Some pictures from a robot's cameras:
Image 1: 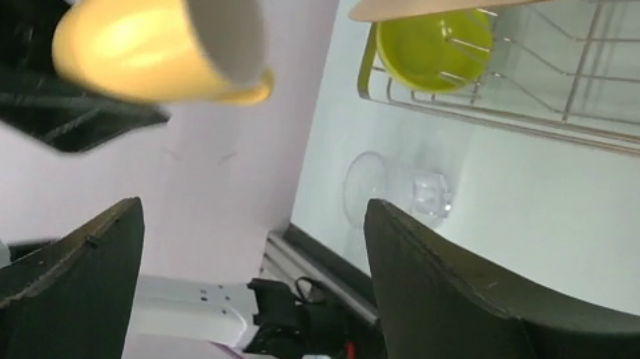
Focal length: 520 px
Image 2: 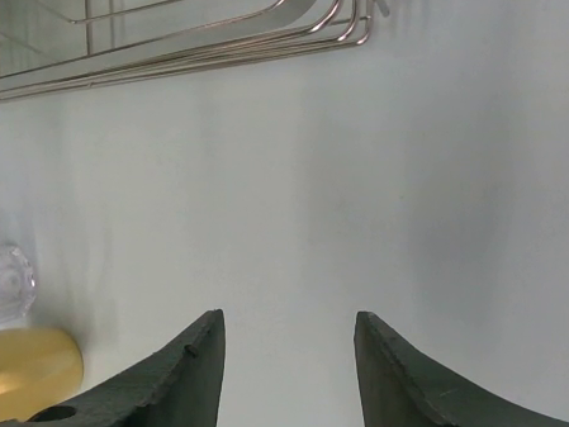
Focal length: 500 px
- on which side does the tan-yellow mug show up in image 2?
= left
